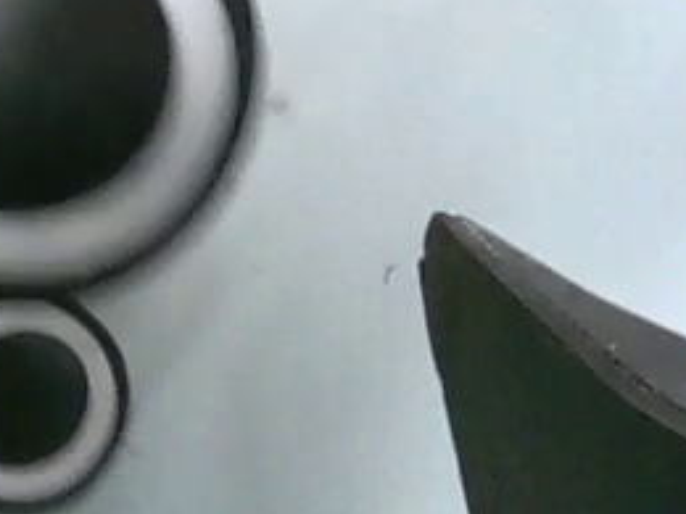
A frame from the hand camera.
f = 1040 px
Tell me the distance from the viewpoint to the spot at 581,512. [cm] I'd say 10.3 centimeters.
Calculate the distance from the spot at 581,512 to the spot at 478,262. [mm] I get 38 millimeters.
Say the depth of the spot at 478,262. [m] I'd say 0.132 meters.
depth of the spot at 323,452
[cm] Its depth is about 31.0 centimeters.
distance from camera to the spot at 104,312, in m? Its depth is about 0.309 meters.
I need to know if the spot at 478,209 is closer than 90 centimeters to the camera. Yes.
